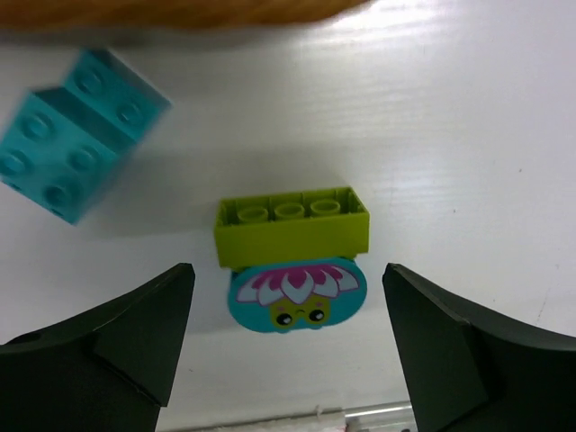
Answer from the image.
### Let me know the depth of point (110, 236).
17.0 cm

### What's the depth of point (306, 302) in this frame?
15.9 cm

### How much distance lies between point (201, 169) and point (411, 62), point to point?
10.3 cm

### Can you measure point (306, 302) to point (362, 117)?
8.7 cm

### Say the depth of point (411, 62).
14.9 cm

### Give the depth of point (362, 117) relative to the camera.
15.7 cm

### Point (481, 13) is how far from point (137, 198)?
16.9 cm

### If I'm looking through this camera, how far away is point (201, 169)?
16.1 cm

